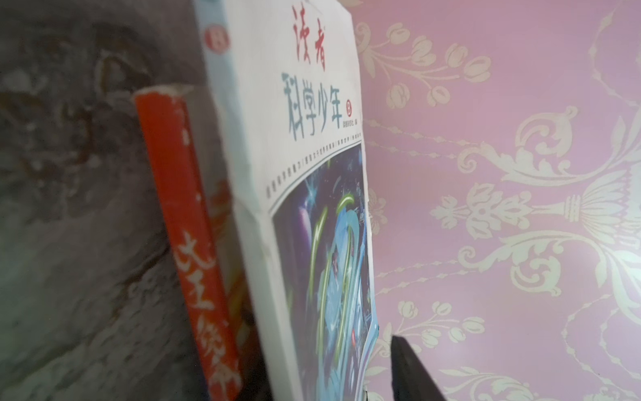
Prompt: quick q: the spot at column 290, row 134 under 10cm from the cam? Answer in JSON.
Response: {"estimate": true}

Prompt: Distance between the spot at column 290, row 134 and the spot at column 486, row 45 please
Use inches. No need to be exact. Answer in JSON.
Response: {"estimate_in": 10}

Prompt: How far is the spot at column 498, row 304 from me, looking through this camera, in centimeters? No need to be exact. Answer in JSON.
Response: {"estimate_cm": 30}

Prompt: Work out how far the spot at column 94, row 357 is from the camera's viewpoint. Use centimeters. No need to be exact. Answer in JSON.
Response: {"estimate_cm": 8}

